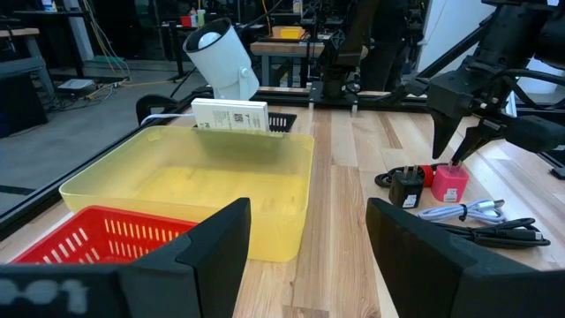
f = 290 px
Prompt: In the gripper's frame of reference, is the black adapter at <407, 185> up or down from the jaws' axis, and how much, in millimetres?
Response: 91 mm down

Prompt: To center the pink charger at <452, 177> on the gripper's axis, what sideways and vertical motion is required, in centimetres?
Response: 20.8 cm right, then 8.9 cm down

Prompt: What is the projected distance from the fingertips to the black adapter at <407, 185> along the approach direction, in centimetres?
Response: 22.6 cm

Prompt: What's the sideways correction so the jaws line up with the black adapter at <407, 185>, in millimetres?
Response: 140 mm right

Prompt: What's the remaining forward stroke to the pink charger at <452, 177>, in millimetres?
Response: 247 mm

